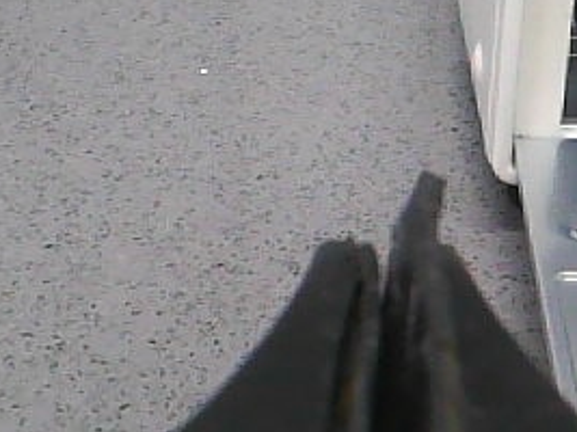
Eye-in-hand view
How far away from the viewer does the point at [556, 163] sit? (in meters) Roughly is fine. Return JSON.
Answer:
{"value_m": 0.38}
How far is the point at [176, 59] from where the picture was taken? (in meters) Roughly is fine. Return JSON.
Answer:
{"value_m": 0.54}
Q: distance between the point at [148, 351] and the point at [556, 163]? (in meters) Roughly is fine. Return JSON.
Answer:
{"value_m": 0.16}
Who is nearer to the camera, the point at [215, 405] or the point at [148, 351]? Return JSON.
Answer:
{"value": "point at [215, 405]"}
how far the point at [42, 294] from the point at [485, 197]
(in meters) Roughly is fine. Return JSON.
Answer:
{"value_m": 0.18}
How much is the distance from the point at [176, 59] to the point at [215, 405]? (in meters) Roughly is fine. Return JSON.
Answer:
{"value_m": 0.47}
